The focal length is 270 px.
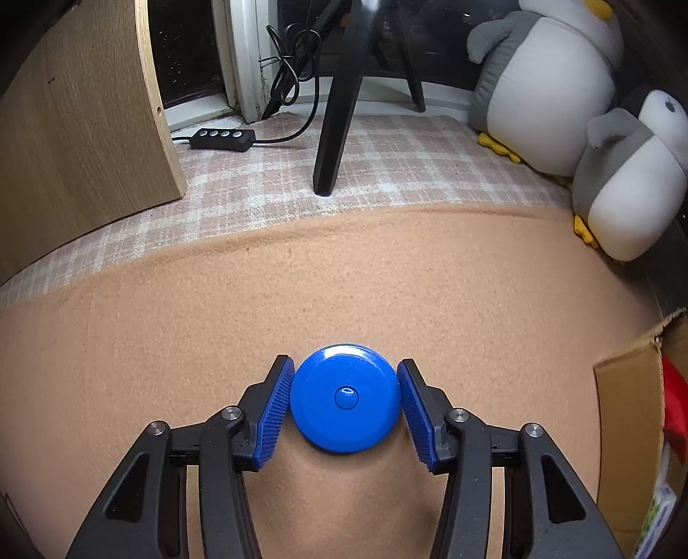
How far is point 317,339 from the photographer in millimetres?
132

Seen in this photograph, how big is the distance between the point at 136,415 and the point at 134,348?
0.133 feet

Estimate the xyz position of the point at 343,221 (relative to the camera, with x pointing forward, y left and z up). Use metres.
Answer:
(0.164, 0.001, 0.045)

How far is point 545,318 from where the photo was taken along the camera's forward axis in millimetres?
145

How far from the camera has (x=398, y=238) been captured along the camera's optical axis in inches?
6.36

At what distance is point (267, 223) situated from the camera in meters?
0.163

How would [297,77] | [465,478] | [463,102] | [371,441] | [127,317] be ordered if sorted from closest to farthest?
[465,478] < [371,441] < [127,317] < [297,77] < [463,102]

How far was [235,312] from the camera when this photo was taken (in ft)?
0.443

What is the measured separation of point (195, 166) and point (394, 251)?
18.7 centimetres

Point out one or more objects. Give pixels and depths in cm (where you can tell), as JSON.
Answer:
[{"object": "power strip", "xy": [223, 138], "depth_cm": 19.3}, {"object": "wooden panel", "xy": [77, 129]}, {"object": "round blue disc", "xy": [344, 397], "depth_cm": 10.5}, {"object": "black stand leg", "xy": [336, 129], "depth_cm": 15.2}]

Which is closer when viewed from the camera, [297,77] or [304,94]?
[297,77]

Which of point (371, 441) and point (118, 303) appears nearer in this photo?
point (371, 441)

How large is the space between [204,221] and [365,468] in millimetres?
182

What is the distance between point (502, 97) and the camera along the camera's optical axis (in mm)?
178

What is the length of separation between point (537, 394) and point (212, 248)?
8.84 inches

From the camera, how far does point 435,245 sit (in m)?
0.162

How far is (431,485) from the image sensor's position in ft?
0.337

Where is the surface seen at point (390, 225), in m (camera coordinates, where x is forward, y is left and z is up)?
(0.165, -0.029, 0.043)
